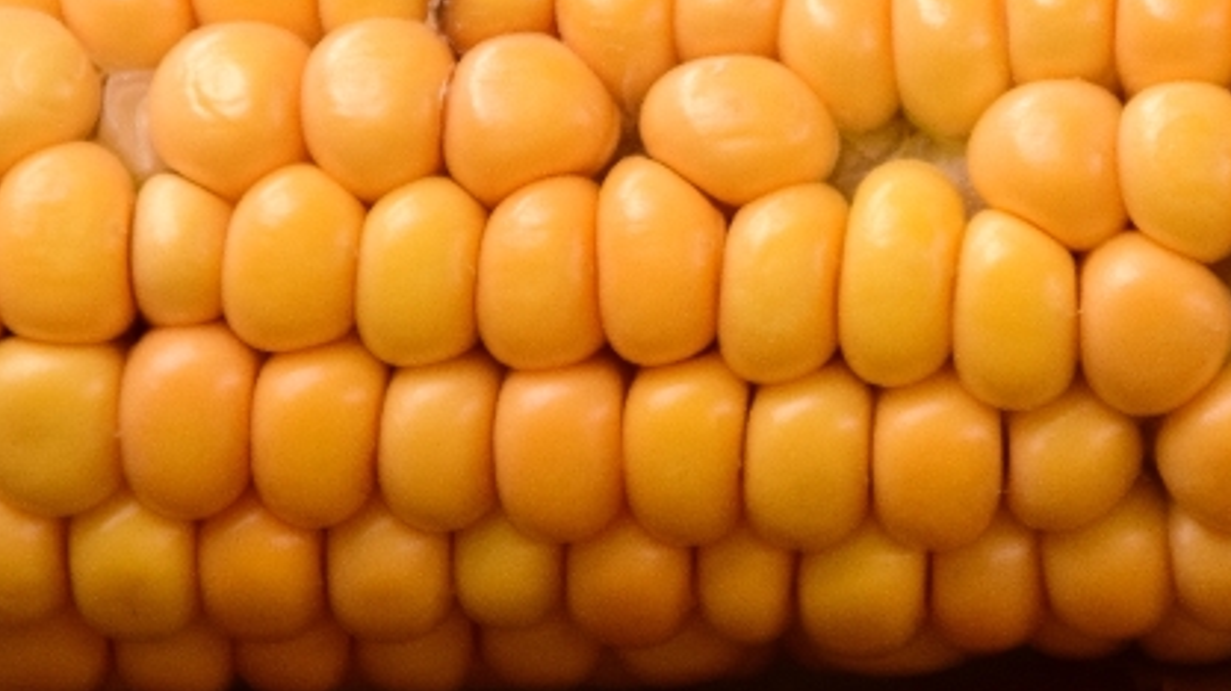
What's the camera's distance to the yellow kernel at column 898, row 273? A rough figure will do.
approx. 15 centimeters

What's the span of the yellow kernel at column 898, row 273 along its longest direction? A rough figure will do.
approx. 1 centimeter

